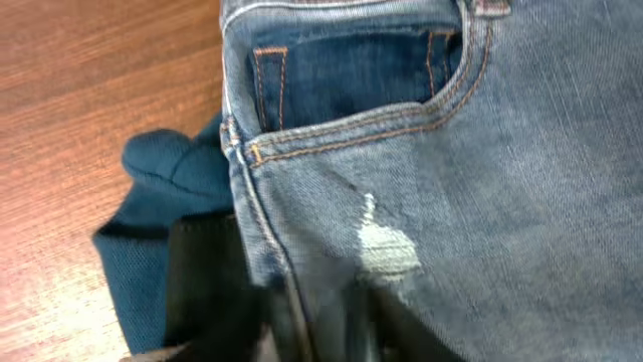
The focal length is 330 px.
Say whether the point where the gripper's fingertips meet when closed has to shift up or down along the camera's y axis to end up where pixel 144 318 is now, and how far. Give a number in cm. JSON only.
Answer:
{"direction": "down", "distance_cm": 1.8}

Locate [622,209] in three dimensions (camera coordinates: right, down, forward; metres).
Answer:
(0.101, 0.010, 0.108)

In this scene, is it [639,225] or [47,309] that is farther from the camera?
[47,309]

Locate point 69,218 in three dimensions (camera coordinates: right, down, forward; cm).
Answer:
(-11.8, 1.8, 15.3)

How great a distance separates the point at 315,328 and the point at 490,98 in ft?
0.32

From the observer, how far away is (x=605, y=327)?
10.1cm

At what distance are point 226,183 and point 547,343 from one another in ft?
0.39

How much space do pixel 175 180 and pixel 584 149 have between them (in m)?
0.14

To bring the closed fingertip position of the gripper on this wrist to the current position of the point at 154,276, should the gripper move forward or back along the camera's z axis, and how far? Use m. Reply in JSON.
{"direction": "forward", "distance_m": 0.032}

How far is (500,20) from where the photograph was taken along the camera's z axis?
111mm

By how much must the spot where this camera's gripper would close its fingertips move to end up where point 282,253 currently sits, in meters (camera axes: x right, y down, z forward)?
(-0.011, -0.011, 0.008)

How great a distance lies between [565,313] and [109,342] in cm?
18.0

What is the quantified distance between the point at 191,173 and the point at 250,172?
2.4 centimetres

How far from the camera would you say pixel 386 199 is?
108mm

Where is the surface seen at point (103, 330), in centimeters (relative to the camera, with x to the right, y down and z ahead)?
(-9.6, 6.7, 14.5)

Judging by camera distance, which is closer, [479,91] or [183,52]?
[479,91]

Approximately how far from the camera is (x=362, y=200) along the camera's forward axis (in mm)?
108

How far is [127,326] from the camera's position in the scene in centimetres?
12.5

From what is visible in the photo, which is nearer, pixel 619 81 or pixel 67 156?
pixel 619 81

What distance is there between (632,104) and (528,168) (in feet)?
0.13

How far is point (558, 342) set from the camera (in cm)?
10.3

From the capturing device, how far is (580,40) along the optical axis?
0.11 meters

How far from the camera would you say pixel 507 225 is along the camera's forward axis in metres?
0.11

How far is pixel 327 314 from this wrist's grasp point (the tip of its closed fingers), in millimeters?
8

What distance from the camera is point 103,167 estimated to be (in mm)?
155
